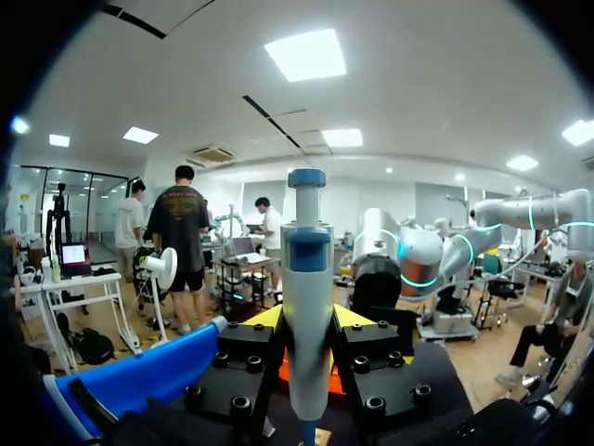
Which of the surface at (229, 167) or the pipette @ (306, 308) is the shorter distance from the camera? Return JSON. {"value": "pipette @ (306, 308)"}
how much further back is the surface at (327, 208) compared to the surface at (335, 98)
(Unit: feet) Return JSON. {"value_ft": 11.3}
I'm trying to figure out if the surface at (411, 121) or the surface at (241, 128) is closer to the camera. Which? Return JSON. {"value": "surface at (411, 121)"}
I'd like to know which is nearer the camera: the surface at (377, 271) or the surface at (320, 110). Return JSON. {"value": "surface at (377, 271)"}
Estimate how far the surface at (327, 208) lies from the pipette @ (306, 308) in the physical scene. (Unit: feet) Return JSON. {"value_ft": 17.4}
